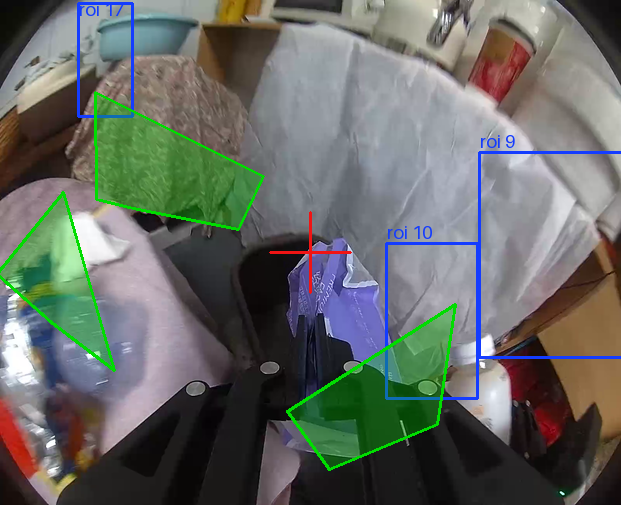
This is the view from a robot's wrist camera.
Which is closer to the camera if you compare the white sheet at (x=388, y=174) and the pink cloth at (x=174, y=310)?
pink cloth
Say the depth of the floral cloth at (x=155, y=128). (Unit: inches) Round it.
19
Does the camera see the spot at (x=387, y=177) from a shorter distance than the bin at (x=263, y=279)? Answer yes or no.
yes
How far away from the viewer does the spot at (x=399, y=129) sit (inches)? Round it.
12
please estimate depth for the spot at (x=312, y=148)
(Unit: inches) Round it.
17
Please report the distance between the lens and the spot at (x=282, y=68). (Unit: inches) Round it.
16
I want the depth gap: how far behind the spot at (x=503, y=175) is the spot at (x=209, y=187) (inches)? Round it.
22
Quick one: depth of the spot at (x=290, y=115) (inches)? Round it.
17
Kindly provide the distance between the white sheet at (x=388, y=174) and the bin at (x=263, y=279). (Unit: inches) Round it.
13
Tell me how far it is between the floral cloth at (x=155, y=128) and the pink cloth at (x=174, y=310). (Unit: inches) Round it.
24
